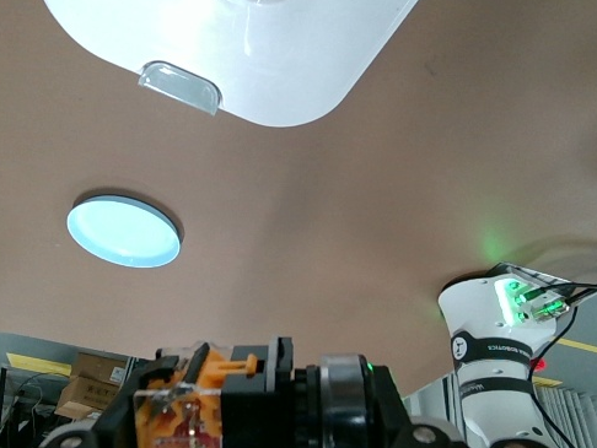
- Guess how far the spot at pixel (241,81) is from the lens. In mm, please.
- Approx. 368 millimeters
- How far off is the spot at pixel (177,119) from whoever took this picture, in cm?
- Approx. 60.1 centimeters
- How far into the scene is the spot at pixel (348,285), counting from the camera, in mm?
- Approx. 896 millimeters
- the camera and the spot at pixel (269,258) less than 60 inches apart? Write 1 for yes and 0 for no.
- 1
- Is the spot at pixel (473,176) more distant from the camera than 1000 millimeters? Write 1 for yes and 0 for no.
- 0
